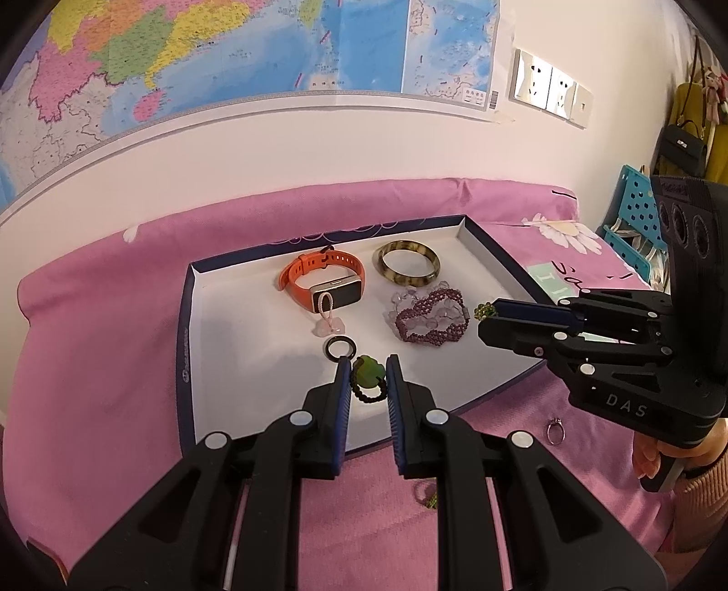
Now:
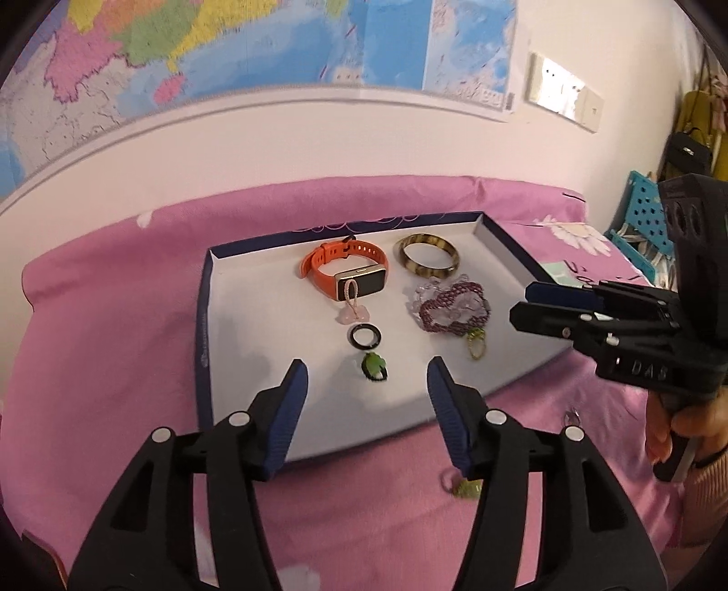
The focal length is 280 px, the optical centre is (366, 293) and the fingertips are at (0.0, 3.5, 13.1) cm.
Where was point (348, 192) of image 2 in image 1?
[327, 200]
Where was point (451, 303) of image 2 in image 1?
[429, 312]
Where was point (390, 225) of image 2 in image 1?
[369, 233]
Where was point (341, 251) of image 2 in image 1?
[319, 261]
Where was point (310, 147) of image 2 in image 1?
[288, 156]
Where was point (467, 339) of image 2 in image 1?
[444, 349]
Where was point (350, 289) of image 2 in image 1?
[324, 302]
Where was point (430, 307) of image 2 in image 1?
[406, 317]
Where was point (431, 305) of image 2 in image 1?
[407, 314]
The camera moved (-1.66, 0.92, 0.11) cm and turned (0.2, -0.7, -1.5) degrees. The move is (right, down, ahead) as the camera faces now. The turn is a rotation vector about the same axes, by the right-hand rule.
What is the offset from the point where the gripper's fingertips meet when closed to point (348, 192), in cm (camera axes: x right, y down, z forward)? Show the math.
Same point in image 1: (327, 200)
Lens distortion: too large to triangulate
Depth: about 30.4 cm
Right of the camera: about -2.1 cm
Down from the camera: about -11.5 cm
From the fingertips = (right, down, depth) - fingertips = (-2.1, -11.5, 30.4) - (0.0, 3.5, 13.1) = (-2.1, -15.0, 17.3) cm
Would the fingertips close on that exact spot? no
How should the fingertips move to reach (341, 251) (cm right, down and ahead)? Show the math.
Same point in image 1: (319, 261)
Lens distortion: small
With the camera's turn undone = (319, 261) rotated by (-0.2, 0.7, 1.5) degrees = (323, 261)
Disparity in x = 323 - 341 = -18 px
Pixels from centre = 323 - 366 = -43 px
Depth = (focal length * move right - pixels from centre * move ahead) / disparity = (280 * (-1.66) - (-43) * 0.11) / (-18) = (-464.8 - (-4.73)) / (-18) = -460.07 / (-18) = 25.6 cm
Right of the camera = (x - centre x) * depth / focal length = (341 - 366) * 25.6 / 280 = -2.3 cm
Down from the camera = (y - centre y) * depth / focal length = (251 - 293) * 25.6 / 280 = -3.8 cm
From the fingertips = (right, down, depth) - fingertips = (-2.3, -3.8, 25.6) - (0.0, 3.5, 13.1) = (-2.3, -7.3, 12.5) cm
Would the fingertips close on that exact spot? no
